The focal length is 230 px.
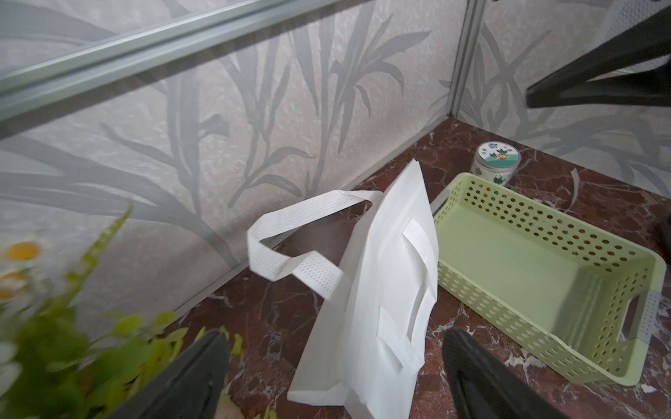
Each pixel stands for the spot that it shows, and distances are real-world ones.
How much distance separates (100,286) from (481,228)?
0.70 meters

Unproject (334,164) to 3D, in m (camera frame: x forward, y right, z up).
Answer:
(0.596, 0.001, 0.104)

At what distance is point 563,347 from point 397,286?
8.92 inches

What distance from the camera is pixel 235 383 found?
381mm

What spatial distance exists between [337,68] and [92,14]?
0.35 metres

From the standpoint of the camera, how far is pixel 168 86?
12.47 inches

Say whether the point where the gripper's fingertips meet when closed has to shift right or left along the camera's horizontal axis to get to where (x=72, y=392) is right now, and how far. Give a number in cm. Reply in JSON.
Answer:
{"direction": "left", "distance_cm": 16.0}

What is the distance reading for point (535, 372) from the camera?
0.34m

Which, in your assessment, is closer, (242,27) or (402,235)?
(402,235)

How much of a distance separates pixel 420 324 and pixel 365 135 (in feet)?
1.49

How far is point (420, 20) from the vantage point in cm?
54.5

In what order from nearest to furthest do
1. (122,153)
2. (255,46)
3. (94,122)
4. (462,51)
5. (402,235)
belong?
1. (402,235)
2. (94,122)
3. (122,153)
4. (255,46)
5. (462,51)

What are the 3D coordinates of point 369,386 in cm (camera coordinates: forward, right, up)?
(19.1, 2.9, -13.6)

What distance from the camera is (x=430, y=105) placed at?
74.2 centimetres

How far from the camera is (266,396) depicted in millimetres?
366

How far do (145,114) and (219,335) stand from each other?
0.35 m

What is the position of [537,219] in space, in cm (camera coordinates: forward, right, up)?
(43.3, 37.6, -1.9)

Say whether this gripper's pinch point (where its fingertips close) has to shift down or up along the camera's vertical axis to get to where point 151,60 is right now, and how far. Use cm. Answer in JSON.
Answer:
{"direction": "up", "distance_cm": 20.8}

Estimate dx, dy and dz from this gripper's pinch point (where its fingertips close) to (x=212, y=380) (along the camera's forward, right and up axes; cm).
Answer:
(-0.8, -4.5, -0.9)

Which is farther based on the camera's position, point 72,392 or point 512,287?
point 512,287

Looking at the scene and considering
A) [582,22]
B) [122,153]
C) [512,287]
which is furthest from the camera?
[582,22]

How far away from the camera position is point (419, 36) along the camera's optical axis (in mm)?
570

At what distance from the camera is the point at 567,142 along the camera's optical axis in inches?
24.47

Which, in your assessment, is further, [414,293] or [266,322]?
[266,322]

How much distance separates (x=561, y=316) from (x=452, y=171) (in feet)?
1.16

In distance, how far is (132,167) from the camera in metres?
0.33

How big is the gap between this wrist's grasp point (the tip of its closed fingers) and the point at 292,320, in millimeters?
374
